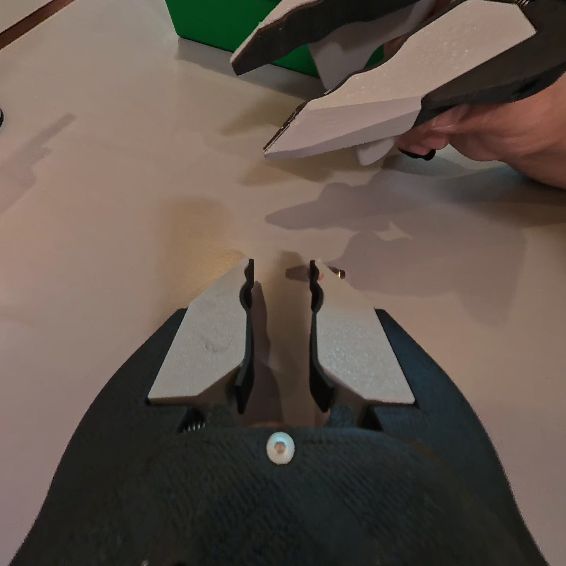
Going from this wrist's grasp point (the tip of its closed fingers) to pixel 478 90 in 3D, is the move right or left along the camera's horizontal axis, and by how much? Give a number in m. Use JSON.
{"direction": "right", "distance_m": 0.071}

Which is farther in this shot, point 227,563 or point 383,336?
point 383,336

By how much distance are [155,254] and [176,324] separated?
107 millimetres

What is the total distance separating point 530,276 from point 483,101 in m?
0.161

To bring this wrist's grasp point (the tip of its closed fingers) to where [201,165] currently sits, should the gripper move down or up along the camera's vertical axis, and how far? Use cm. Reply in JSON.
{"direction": "up", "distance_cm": 8.5}

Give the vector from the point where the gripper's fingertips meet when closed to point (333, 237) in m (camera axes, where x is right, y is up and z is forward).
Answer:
(0.040, 0.021, 0.033)

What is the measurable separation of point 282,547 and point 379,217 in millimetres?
201

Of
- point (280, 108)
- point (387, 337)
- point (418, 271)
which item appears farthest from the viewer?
point (280, 108)

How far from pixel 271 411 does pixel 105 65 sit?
35.2cm

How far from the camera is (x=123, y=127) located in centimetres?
21.1

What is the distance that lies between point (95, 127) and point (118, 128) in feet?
0.063

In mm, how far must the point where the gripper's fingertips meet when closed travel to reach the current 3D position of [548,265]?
215

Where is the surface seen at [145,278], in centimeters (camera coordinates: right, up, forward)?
(-9.5, 0.3, 16.5)

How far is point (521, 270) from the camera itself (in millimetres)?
186

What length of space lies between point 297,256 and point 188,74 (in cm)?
22.8

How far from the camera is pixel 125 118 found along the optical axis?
0.215 metres

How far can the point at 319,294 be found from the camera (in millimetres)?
104

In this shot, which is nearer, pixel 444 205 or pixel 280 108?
pixel 444 205

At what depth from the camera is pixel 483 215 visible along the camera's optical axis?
0.202m

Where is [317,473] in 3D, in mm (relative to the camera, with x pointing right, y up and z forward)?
(7, -37, 46)

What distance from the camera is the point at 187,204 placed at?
0.188 metres

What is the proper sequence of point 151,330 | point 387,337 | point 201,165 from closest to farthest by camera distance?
point 387,337, point 151,330, point 201,165

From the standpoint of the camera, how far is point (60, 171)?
0.191 metres

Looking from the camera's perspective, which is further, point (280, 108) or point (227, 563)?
point (280, 108)

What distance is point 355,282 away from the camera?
0.174 m

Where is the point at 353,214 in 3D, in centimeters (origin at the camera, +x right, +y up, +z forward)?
(5.8, 5.7, 19.5)

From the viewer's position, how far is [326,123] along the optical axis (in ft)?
0.324
